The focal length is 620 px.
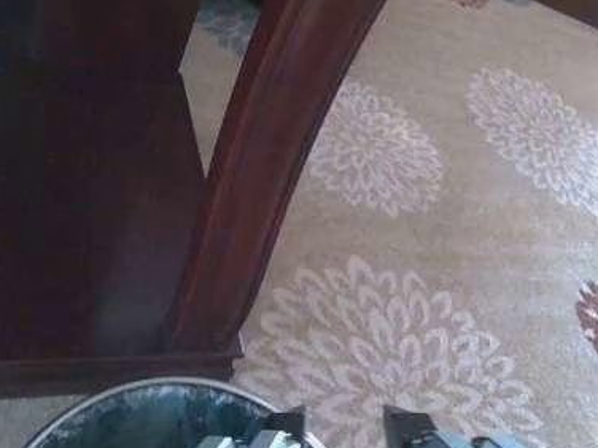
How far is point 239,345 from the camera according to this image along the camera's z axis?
2.142ft

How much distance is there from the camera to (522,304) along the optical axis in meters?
1.000

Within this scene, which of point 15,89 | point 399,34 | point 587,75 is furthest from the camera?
point 587,75

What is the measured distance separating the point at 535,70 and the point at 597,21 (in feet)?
1.884

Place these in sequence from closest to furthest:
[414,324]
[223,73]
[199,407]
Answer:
[199,407], [414,324], [223,73]

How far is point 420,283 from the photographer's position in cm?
93.1

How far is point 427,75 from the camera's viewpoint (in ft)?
4.419

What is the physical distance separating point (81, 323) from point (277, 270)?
0.967 feet

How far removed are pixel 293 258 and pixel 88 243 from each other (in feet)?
0.952

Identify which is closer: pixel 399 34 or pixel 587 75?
pixel 399 34

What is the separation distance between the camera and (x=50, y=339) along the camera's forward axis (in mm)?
587

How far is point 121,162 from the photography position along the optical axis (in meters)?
0.752

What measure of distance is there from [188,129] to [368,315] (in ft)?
1.134

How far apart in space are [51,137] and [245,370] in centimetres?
34.9

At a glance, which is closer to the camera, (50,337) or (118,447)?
(118,447)

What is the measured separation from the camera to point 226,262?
22.17 inches

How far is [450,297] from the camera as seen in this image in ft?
3.080

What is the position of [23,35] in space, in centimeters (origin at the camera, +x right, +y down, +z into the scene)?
(-33.2, -22.5, 78.0)

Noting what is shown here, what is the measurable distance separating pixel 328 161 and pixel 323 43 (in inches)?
23.16

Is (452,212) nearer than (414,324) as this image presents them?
No

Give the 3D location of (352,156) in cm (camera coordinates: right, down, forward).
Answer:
(9.0, -11.2, 105.9)

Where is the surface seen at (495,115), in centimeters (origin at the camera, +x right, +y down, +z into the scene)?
(42.8, -23.6, 136.9)

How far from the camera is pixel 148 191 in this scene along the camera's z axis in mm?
743
